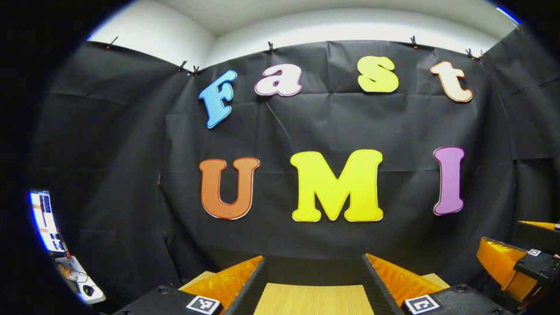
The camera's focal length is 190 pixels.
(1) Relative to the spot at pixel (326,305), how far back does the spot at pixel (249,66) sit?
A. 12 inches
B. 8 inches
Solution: B
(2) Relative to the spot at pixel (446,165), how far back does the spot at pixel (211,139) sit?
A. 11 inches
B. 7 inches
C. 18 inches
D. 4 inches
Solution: B
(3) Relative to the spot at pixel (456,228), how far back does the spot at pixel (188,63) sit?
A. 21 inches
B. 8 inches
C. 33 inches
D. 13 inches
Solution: D
